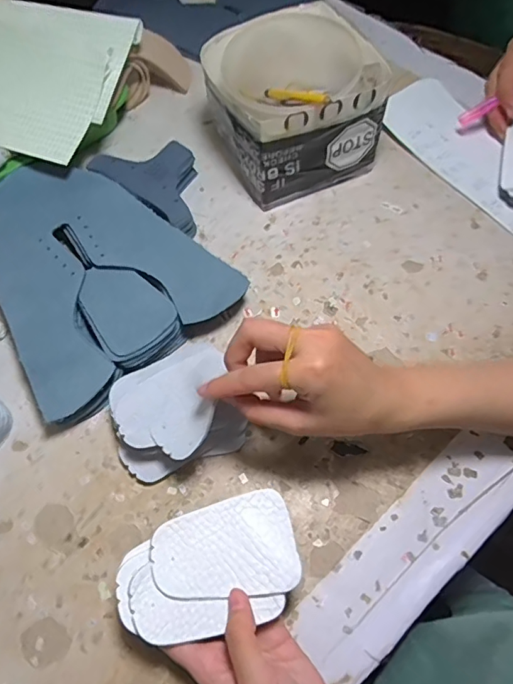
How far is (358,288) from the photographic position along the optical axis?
1.518ft

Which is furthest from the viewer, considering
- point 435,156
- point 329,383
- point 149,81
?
point 149,81

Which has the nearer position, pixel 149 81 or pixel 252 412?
pixel 252 412

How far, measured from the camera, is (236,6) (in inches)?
25.48

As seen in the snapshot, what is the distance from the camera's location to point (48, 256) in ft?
1.450

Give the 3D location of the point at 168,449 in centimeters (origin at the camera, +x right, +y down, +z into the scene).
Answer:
(-6.5, 7.9, 35.3)

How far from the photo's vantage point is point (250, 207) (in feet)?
1.659

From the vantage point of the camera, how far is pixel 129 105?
22.71 inches

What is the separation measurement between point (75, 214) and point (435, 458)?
384 millimetres

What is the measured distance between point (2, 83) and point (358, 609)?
56.9 cm

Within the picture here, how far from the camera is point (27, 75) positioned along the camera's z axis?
49.1 cm

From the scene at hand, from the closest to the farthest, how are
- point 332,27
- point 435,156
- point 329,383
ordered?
point 329,383, point 332,27, point 435,156

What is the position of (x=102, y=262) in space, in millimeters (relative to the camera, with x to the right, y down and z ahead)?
(-137, -70, 438)

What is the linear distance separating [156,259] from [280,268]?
0.117 metres

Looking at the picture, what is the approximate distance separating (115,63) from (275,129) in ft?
0.626

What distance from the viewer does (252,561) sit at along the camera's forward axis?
30.8 centimetres

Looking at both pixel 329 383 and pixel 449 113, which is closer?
pixel 329 383

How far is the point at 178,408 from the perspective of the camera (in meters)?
0.364

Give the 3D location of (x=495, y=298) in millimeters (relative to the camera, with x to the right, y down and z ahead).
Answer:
(213, -38, 450)

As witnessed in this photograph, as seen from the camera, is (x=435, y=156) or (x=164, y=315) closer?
(x=164, y=315)

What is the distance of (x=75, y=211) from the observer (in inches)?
18.41

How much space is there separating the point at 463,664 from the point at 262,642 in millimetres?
122

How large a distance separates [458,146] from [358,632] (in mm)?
471
